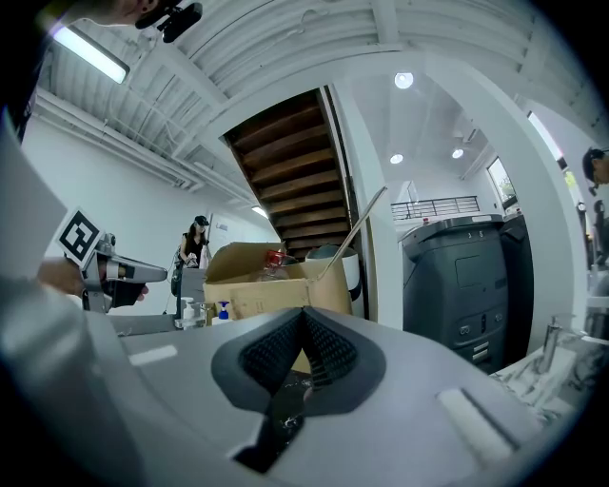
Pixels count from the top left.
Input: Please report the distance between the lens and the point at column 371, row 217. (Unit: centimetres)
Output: The point at column 371, row 217 sits 54.8 cm from the camera.
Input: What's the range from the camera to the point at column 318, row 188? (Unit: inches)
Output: Measured from the camera, the point at column 318, row 188 is 73.2 in away.
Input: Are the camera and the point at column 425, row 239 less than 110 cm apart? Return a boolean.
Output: True
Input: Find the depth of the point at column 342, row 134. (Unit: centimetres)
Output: Looking through the camera, the point at column 342, row 134 is about 159.2 cm away.
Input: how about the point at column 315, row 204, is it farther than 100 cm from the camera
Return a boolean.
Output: True
